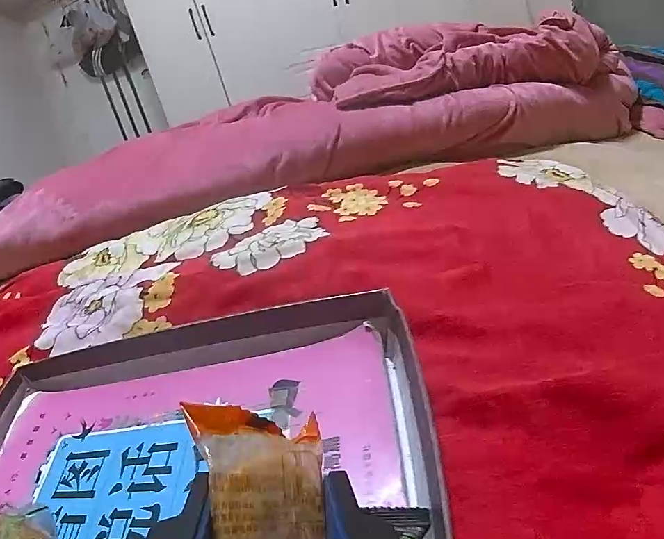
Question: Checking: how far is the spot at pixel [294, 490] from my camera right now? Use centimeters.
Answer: Its depth is about 10.0 centimeters.

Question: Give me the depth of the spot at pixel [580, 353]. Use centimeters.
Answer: About 20.6 centimeters.

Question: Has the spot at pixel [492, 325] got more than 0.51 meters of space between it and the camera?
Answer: no

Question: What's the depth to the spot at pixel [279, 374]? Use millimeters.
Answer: That's 251 millimeters.

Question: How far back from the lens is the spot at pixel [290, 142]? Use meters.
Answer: About 0.616 meters from the camera.

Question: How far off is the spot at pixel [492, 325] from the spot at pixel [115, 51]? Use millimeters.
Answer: Just about 3392 millimeters.

